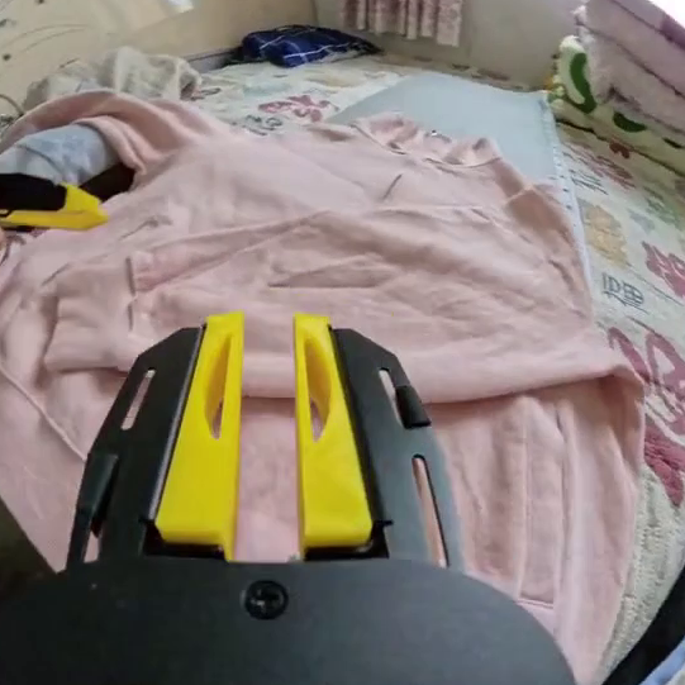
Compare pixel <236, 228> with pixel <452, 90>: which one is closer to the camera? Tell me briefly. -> Between pixel <236, 228> and pixel <452, 90>, the lens is nearest to pixel <236, 228>.
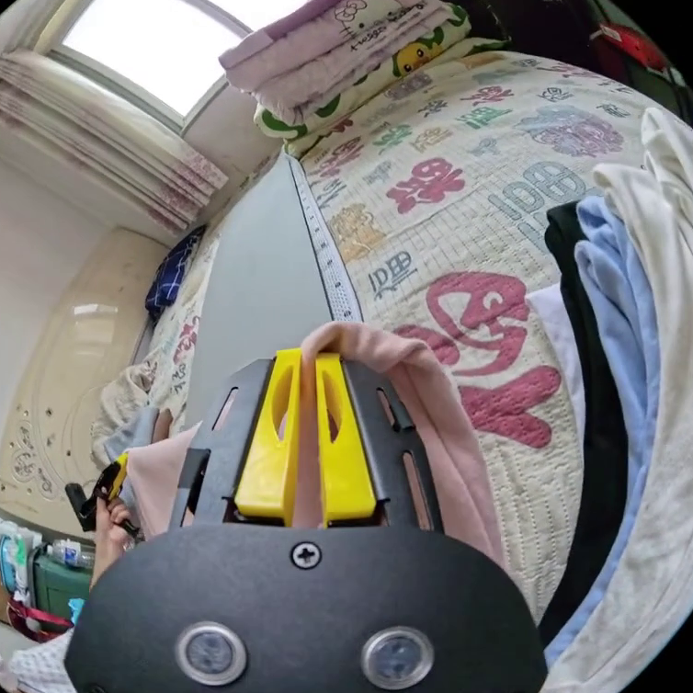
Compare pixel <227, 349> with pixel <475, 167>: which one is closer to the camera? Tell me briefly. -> Between pixel <227, 349> and pixel <475, 167>, the lens is nearest to pixel <475, 167>.
